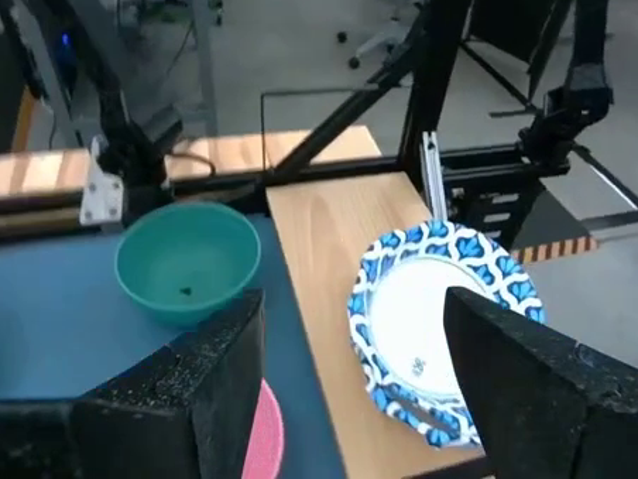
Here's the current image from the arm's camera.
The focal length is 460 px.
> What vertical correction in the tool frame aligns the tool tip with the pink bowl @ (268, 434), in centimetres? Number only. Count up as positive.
-22.8
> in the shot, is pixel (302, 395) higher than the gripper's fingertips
no
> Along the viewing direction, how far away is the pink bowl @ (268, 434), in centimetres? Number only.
37.0
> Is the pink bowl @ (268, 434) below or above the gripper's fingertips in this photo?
below
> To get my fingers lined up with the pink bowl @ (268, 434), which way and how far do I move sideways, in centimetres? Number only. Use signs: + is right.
-4.8
